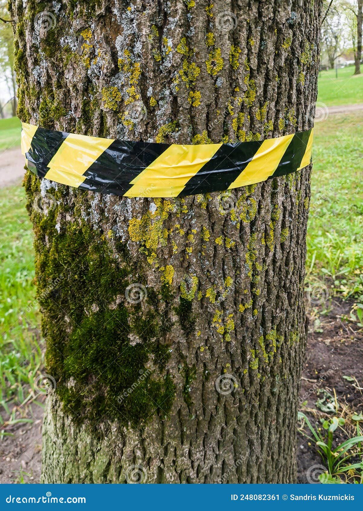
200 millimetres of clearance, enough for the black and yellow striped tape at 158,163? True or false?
True

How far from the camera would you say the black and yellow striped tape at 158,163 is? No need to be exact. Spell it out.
Six hundred sixty-one millimetres

